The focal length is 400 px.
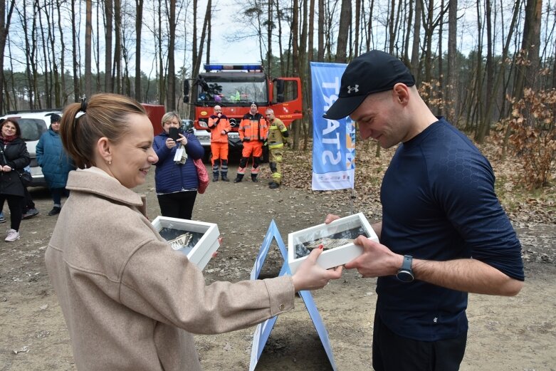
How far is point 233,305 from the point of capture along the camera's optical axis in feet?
4.09

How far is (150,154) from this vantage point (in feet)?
4.66

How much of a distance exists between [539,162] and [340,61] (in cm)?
548

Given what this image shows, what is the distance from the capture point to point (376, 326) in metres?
2.00

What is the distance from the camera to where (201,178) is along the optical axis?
5523 millimetres

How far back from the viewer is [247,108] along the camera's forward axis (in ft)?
45.0

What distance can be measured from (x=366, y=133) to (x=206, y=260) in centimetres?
93

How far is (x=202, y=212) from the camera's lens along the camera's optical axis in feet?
27.5

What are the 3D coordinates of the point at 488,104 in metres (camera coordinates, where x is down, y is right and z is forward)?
(-3.77, 9.77, 18.53)

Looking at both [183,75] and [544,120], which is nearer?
[544,120]

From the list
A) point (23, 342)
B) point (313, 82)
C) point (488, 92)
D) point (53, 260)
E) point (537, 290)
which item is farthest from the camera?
point (488, 92)

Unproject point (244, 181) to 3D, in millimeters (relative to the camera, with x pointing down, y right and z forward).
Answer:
(-105, -986, 11742)

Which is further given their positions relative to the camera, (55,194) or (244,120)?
(244,120)

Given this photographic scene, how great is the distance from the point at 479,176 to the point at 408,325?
73 centimetres

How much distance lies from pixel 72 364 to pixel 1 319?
1.45m

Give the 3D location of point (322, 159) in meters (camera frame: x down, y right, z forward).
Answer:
(-0.49, 0.84, 7.48)

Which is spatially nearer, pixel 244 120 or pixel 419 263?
pixel 419 263

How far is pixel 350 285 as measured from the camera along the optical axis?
4969mm

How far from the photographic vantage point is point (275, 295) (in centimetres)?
132

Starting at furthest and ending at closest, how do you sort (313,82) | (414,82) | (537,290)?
(313,82) > (537,290) > (414,82)

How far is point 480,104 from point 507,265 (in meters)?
26.0

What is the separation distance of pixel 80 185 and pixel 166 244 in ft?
1.07

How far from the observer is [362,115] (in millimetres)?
1688
